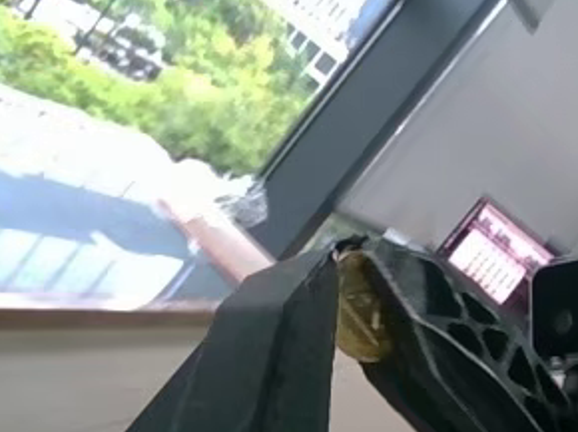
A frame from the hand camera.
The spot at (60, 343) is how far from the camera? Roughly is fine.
51 centimetres
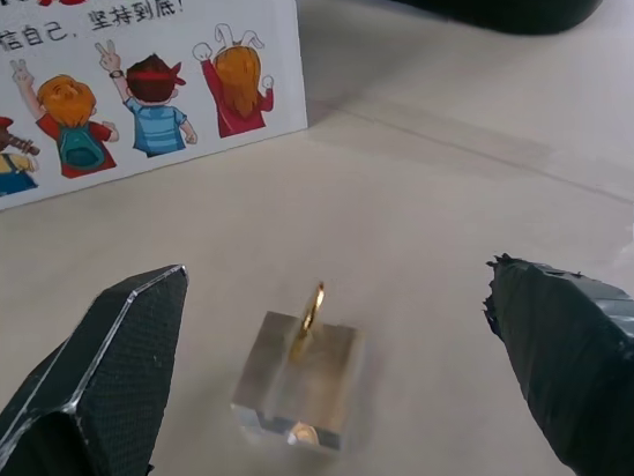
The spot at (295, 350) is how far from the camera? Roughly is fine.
13 centimetres
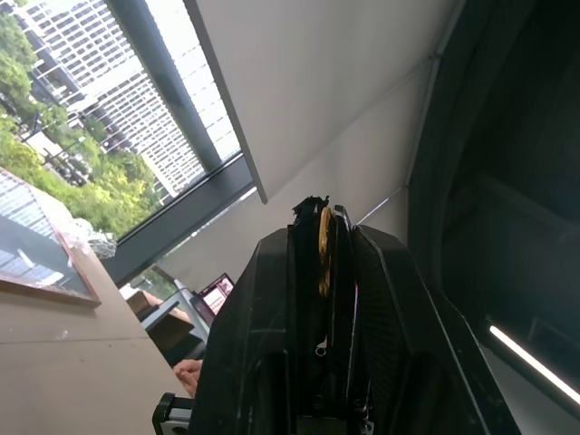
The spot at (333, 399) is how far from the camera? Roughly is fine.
9 centimetres
